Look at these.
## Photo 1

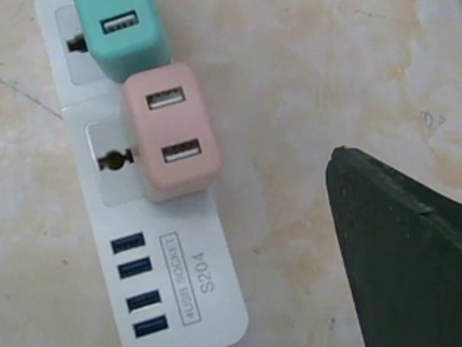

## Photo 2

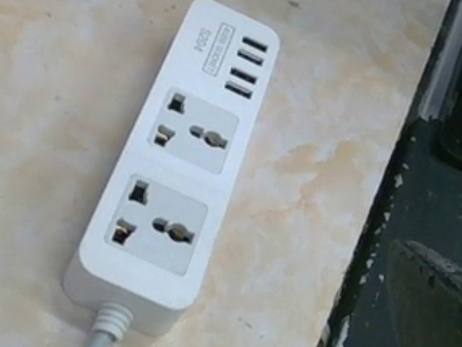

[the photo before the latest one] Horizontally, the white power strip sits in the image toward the left.
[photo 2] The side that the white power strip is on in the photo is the left.
